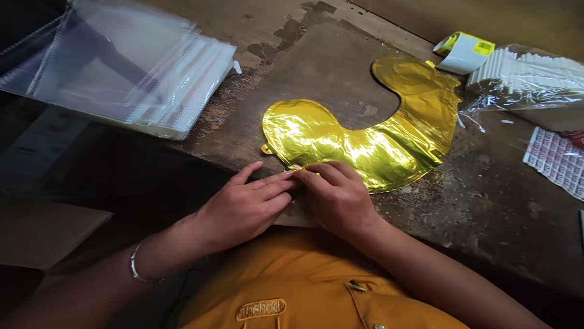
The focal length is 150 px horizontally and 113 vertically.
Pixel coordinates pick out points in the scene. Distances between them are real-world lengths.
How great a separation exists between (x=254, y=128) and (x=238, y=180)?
0.11 metres

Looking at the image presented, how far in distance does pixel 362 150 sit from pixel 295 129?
123 millimetres

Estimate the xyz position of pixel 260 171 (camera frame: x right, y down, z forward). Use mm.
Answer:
(-47, 13, 221)

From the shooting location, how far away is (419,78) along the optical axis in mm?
328

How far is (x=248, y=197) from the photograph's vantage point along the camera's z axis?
16.5cm

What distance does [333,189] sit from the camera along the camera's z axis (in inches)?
6.54

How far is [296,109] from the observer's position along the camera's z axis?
0.25 m

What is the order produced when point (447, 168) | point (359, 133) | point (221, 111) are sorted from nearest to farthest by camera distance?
point (221, 111), point (359, 133), point (447, 168)

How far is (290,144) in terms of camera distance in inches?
9.23

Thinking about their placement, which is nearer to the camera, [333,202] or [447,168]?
[333,202]

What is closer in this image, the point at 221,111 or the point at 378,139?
the point at 221,111

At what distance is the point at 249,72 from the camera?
0.848 feet

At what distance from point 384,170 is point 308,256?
205mm

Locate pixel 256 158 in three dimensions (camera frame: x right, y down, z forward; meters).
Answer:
(-0.053, -0.011, 0.225)

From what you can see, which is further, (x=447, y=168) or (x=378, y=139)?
(x=447, y=168)

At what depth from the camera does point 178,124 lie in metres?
0.18

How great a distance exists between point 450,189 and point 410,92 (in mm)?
259

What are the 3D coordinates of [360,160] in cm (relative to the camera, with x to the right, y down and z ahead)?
(11.3, -0.9, 25.7)

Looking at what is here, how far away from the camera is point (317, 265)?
200 mm

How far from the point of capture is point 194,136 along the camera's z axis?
0.21 m

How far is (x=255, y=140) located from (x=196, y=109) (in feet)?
0.29

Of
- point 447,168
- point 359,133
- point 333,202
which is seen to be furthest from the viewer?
point 447,168

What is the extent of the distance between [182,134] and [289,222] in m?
0.23
